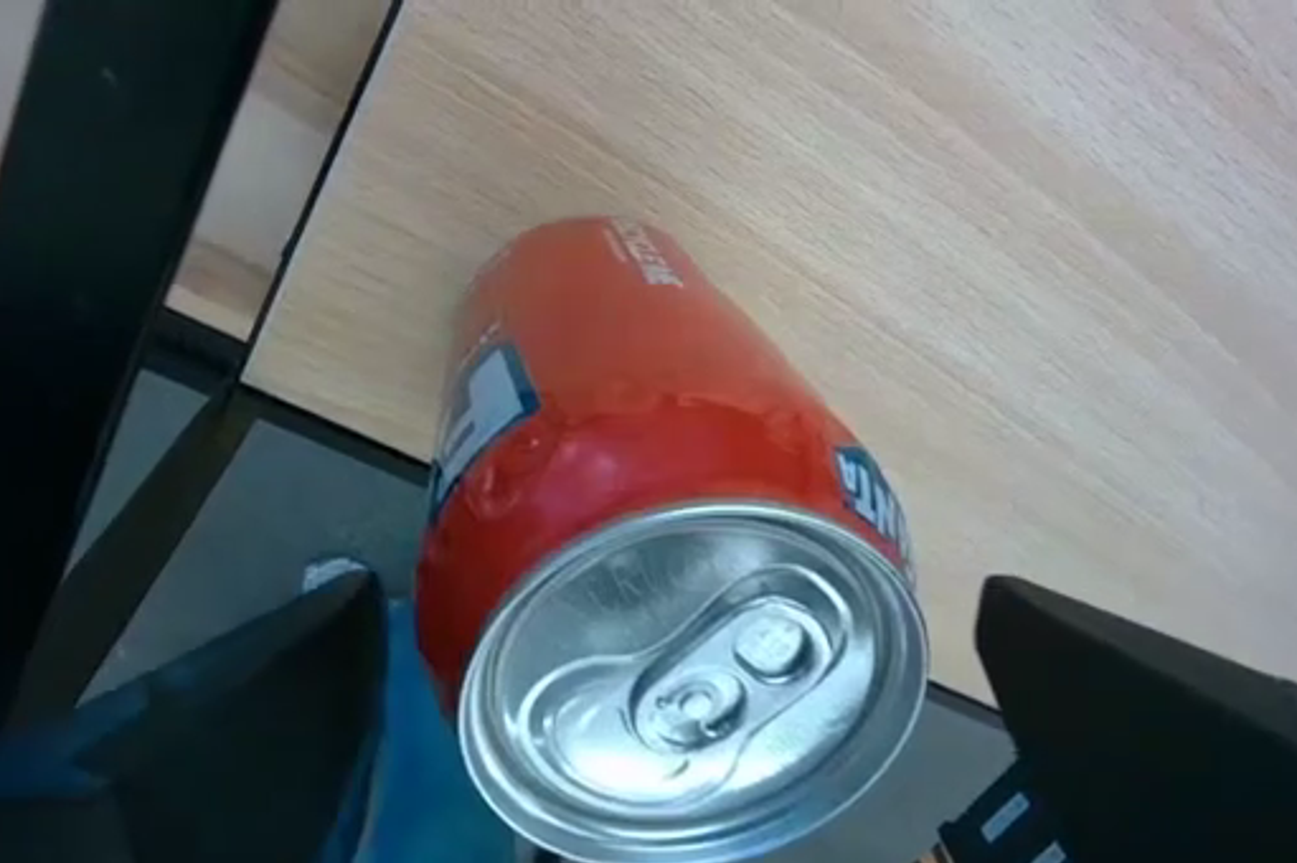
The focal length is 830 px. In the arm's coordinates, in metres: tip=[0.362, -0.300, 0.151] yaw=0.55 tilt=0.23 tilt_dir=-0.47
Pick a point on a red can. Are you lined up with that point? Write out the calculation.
Red can: pixel (640, 559)
Spot straight below the gripper: (685, 607)
Offset right in the image ~ -0.009 m
Offset up in the image ~ 0.018 m
Image right, in the arm's axes = (cos(yaw), sin(yaw)) = (cos(0.55), sin(0.55)) = (0.853, 0.523)
Image up, in the arm's axes = (-sin(yaw), cos(yaw)) = (-0.523, 0.853)
Move = offset right * image right + offset up * image up = -0.009 * (0.853, 0.523) + 0.018 * (-0.523, 0.853) = (-0.017, 0.011) m
New position = tip + move = (0.362, -0.300) + (-0.017, 0.011) = (0.345, -0.289) m
Length of the move = sqrt((-0.017)**2 + 0.011**2) = 0.02025 m
Lined up (within 0.02 m)? 0.02025 >= 0.02, so no
